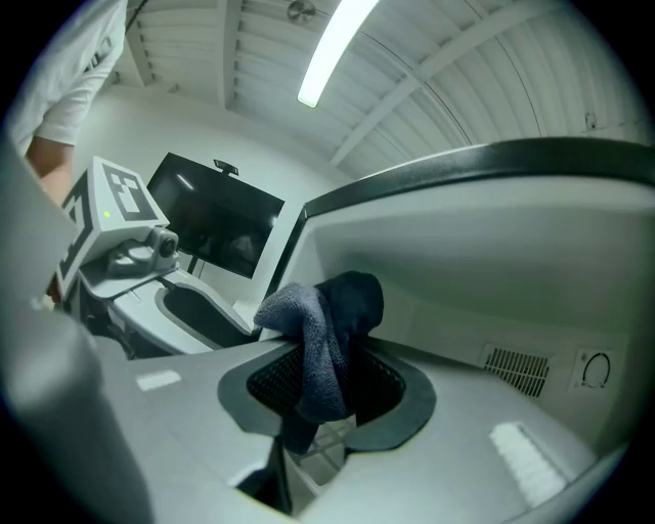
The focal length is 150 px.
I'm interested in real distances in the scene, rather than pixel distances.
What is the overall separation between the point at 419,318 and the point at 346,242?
189 mm

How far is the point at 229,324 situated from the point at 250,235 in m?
1.194

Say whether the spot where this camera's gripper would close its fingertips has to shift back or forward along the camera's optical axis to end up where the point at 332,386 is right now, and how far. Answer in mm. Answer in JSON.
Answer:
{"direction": "back", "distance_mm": 27}

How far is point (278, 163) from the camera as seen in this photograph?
163.9cm

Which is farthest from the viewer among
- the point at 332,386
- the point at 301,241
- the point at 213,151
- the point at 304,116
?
the point at 304,116

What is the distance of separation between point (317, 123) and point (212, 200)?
1540 mm

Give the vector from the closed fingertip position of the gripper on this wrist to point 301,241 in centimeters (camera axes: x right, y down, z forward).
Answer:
(-1.5, -6.6, 0.7)

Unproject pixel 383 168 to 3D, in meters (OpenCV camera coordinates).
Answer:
(0.736, -1.277, 1.942)

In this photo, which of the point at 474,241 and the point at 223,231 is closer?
the point at 474,241

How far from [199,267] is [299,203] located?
4.090ft

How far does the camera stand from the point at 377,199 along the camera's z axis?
6.8 cm

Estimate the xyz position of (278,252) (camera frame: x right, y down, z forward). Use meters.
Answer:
(-0.552, -0.068, 1.583)

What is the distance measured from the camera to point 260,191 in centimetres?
119.5

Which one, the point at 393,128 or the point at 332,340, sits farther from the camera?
the point at 393,128

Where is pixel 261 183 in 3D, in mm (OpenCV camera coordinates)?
(-777, -838, 1542)

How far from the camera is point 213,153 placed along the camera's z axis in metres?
1.299

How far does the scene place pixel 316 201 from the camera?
11.9cm

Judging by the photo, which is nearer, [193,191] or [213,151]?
[193,191]

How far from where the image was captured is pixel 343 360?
86 millimetres

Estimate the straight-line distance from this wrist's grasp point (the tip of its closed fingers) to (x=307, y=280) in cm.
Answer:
3.9

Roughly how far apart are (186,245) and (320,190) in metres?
1.547

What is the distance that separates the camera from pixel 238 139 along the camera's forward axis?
142.6 cm

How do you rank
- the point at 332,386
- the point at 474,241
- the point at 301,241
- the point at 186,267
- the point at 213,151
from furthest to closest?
the point at 213,151, the point at 186,267, the point at 301,241, the point at 332,386, the point at 474,241

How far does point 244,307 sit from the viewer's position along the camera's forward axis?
1197 mm

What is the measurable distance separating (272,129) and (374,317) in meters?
2.445

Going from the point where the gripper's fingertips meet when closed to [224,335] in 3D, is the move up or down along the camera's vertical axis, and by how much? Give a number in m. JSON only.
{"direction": "down", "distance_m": 0.021}

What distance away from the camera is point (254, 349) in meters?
0.067
